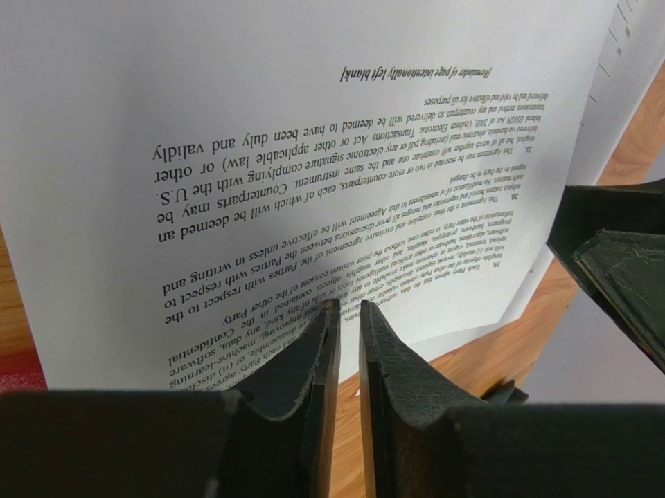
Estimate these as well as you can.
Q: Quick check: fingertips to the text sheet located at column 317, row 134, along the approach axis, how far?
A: 0.7 cm
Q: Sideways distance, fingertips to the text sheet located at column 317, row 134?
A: 0.7 cm left
